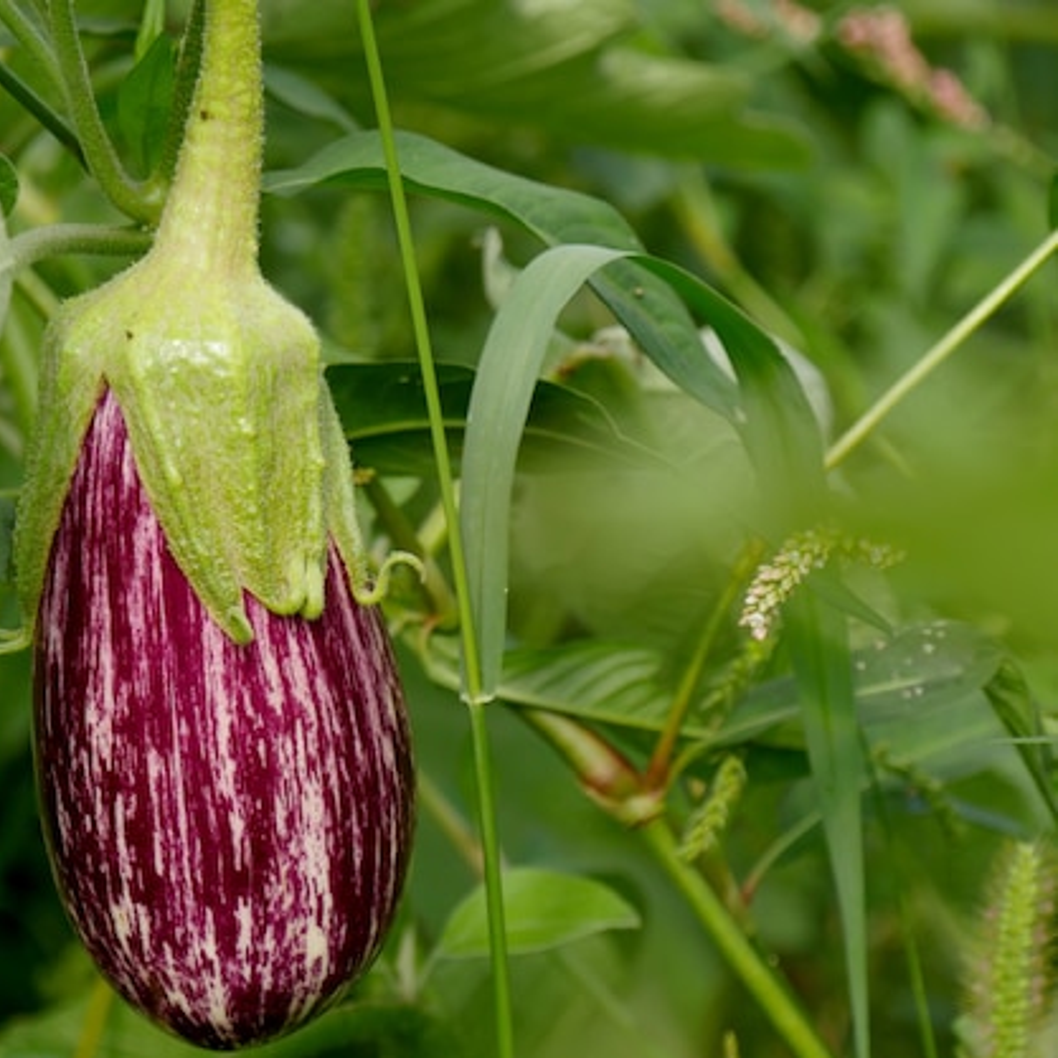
[request] the purple eggplant near <211, 775>, width
[reply] Approximately 7.2 centimetres
[request] the plant stem near <77, 242>, width
[reply] Approximately 0.6 centimetres
[request] distance the long green leaf blade near <503, 430> and the plant stem near <77, 242>
[reply] Approximately 10.0 centimetres
